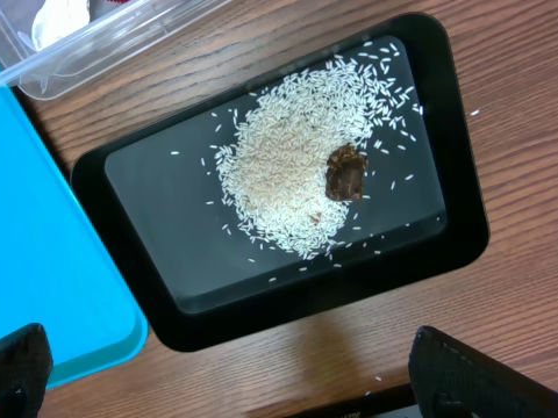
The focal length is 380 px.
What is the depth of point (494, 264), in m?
0.326
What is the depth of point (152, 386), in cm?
39.0
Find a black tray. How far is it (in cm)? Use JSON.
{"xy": [209, 296], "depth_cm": 34.9}
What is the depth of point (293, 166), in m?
0.299
